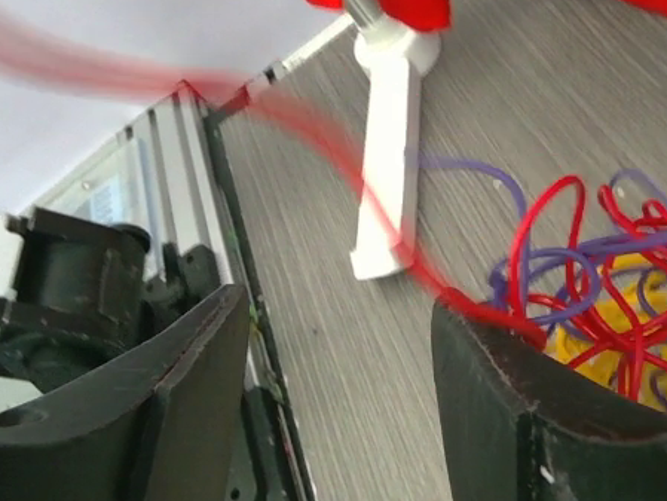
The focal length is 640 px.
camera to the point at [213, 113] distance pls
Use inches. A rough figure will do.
23

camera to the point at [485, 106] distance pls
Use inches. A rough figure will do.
16

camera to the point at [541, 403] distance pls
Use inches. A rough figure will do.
3

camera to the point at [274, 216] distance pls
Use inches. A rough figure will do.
18

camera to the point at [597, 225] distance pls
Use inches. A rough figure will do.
13

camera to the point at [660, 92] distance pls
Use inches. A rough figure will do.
13

